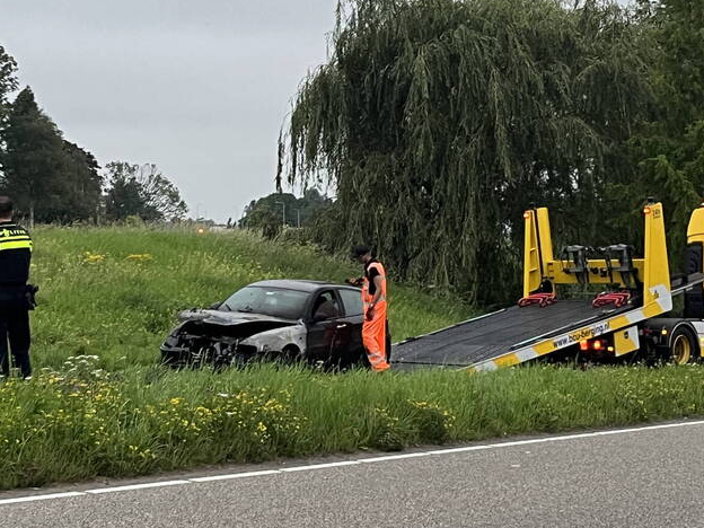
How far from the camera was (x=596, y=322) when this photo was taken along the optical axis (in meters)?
18.1

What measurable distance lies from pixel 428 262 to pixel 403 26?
5845 millimetres

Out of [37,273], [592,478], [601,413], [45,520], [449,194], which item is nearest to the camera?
[45,520]

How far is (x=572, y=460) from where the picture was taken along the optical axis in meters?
9.92

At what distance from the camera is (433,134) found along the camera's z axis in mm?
29930

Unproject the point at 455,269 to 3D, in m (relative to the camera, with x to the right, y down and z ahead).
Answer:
(2.49, 0.12, 29.97)

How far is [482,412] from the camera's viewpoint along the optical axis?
466 inches

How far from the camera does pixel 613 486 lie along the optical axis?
340 inches

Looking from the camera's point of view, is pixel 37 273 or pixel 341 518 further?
pixel 37 273

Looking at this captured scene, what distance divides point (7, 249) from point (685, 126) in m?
23.4

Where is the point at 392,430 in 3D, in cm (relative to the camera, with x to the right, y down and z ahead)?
(34, 142, 1058)

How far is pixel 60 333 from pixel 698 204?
56.9 feet

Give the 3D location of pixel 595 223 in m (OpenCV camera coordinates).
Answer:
(6.16, -1.02, 31.54)

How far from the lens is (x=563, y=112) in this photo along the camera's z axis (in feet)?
102

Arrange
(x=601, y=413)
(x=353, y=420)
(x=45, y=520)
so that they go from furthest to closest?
(x=601, y=413) → (x=353, y=420) → (x=45, y=520)

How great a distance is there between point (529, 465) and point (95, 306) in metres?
13.6

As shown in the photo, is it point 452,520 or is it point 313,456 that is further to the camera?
point 313,456

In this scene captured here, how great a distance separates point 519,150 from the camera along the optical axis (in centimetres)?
3058

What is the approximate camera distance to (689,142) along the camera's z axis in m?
31.0

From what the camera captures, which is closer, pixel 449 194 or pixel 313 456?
pixel 313 456

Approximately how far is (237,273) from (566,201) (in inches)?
367

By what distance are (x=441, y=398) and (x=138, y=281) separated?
44.3ft

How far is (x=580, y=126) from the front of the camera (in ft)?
100
